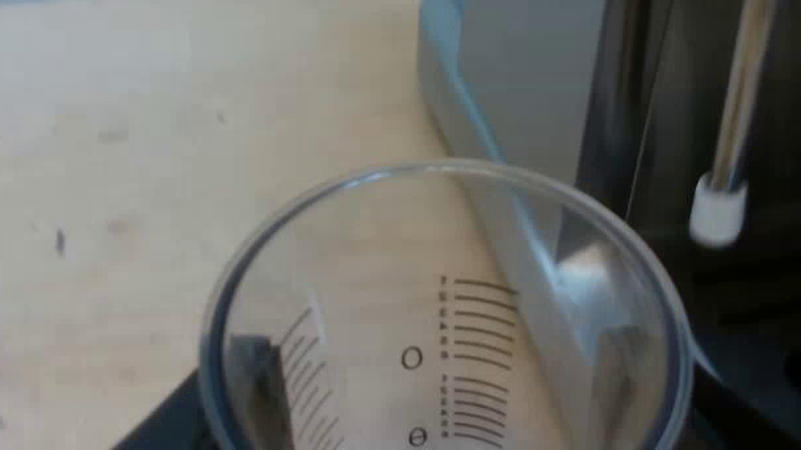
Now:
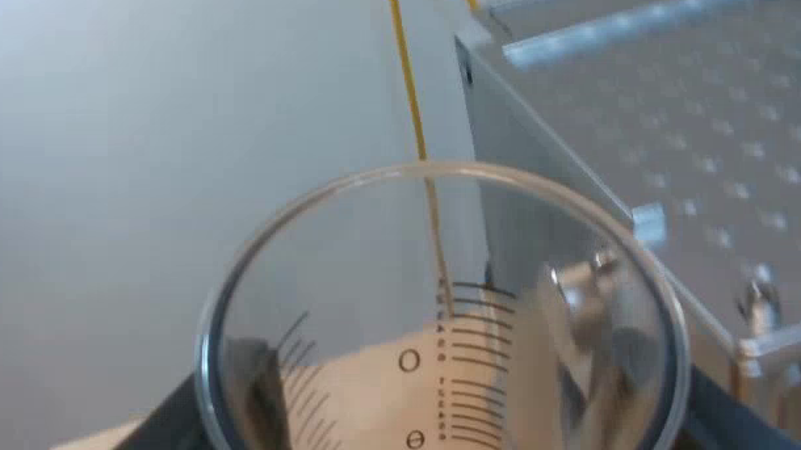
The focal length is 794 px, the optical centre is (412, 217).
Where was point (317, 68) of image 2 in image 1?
out of view
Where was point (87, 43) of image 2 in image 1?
out of view
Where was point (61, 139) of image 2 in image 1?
out of view
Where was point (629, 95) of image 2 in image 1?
out of view
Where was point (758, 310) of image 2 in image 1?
out of view
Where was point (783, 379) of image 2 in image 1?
out of view
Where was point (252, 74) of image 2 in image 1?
out of view
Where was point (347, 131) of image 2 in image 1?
out of view
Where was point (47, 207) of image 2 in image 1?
out of view
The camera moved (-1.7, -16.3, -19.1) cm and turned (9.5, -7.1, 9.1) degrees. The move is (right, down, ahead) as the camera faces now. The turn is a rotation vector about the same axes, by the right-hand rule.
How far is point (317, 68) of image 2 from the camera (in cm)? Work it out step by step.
Same point in image 1: out of view, so can't triangulate
Depth ~ 103.6 cm
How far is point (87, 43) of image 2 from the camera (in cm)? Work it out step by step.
Same point in image 1: out of view, so can't triangulate
Depth ~ 96.2 cm
